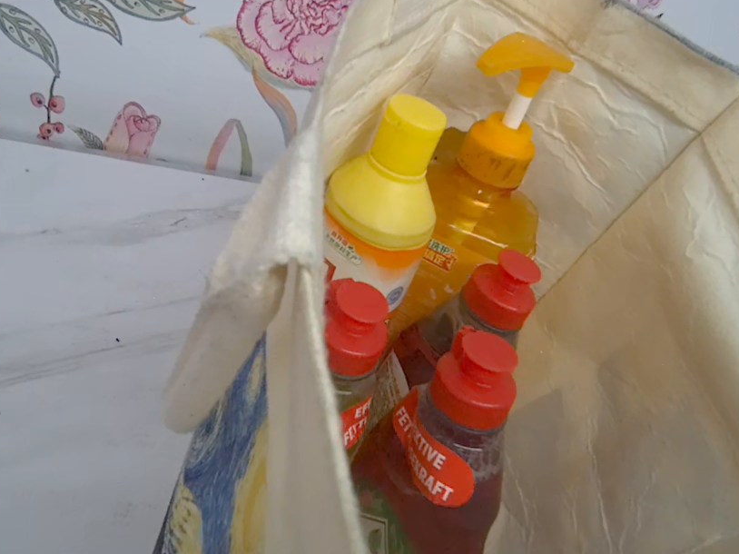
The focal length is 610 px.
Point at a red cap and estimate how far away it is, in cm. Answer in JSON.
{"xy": [476, 371], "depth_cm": 21.6}
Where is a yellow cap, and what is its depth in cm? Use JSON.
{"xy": [409, 130], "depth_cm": 25.9}
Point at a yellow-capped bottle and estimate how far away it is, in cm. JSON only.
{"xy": [379, 212], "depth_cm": 27.5}
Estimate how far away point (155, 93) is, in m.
0.612
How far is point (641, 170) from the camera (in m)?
0.299
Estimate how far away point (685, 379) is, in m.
0.271
